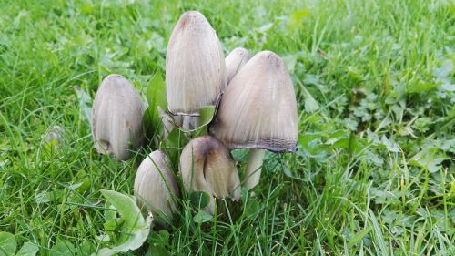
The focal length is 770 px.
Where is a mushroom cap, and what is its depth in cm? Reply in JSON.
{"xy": [194, 66], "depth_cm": 47.4}
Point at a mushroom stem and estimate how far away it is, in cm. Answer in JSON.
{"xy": [254, 167], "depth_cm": 52.0}
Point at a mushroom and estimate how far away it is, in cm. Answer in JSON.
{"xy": [258, 111], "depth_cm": 46.5}
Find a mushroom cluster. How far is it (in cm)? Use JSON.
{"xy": [189, 91], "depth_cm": 47.9}
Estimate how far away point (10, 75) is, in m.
0.685
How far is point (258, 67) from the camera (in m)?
0.467
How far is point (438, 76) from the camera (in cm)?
68.4
